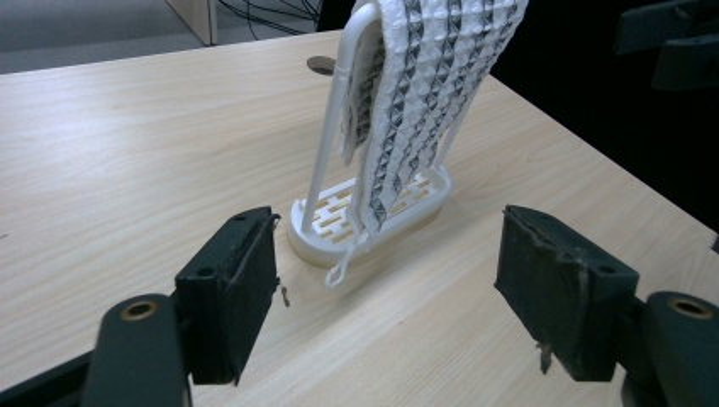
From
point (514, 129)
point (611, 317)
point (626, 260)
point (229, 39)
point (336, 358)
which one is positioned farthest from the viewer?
point (229, 39)

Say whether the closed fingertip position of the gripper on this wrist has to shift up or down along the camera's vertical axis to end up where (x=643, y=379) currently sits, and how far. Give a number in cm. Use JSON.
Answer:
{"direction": "down", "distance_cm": 2.2}

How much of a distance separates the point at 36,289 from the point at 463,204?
0.348 m

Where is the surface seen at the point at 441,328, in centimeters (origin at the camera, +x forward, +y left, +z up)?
(28.0, -6.2, -9.5)

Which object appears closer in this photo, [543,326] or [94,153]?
[543,326]

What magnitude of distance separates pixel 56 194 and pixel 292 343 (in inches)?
8.52

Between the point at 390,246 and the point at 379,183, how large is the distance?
0.096 m

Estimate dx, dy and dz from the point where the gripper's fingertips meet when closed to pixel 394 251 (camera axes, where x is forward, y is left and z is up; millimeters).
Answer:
(203, -20, -34)

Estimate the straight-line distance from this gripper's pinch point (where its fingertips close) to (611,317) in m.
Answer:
0.061

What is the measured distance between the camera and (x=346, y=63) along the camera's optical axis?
0.169 meters

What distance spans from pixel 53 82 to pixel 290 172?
25.5 cm

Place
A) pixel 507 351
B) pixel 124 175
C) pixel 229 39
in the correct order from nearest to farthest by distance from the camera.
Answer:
pixel 507 351 < pixel 124 175 < pixel 229 39

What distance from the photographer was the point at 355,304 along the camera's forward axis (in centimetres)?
27.7

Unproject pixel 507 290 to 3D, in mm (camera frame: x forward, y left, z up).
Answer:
(96, -39, -23)

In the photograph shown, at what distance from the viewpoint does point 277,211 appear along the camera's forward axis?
31.7 cm

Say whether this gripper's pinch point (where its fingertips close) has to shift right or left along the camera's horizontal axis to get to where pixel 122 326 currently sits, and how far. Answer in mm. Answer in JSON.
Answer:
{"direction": "left", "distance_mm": 49}

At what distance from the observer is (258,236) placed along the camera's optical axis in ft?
0.286

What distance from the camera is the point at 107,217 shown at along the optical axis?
277 mm

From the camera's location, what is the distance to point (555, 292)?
76 mm

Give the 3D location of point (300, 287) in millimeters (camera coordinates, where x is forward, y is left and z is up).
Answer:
(276, 44, -63)

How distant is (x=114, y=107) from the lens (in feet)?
1.170

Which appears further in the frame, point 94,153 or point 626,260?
point 626,260

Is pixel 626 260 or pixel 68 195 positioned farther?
pixel 626 260

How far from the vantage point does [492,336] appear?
0.935 feet

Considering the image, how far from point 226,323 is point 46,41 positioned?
1900 mm

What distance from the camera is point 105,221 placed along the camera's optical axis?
0.902 ft

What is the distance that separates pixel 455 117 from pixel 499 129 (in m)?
0.214
